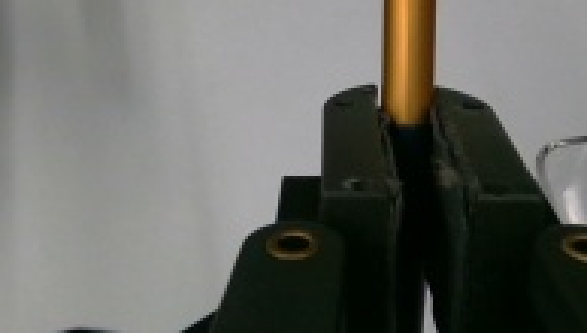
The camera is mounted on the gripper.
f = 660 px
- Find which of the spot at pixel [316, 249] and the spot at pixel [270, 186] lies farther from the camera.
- The spot at pixel [270, 186] lies farther out.
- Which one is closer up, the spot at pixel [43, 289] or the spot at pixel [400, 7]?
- The spot at pixel [400, 7] is nearer.
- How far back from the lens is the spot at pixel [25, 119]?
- Maybe 0.33 m.
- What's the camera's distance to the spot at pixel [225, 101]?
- I'd say 0.32 m.
